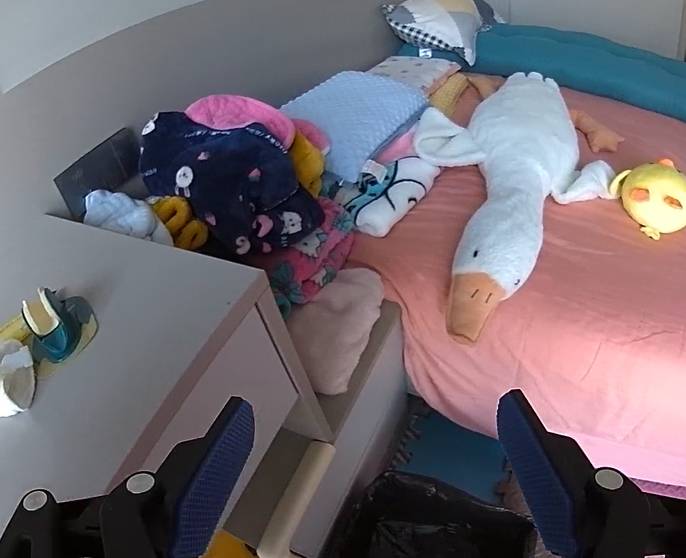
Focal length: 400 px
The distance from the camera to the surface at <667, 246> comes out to 64 cm.
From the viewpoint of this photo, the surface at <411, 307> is 69 cm away.
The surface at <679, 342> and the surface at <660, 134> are 95 cm apart.
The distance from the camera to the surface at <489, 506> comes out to 58 cm.
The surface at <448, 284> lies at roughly 66 cm from the camera.
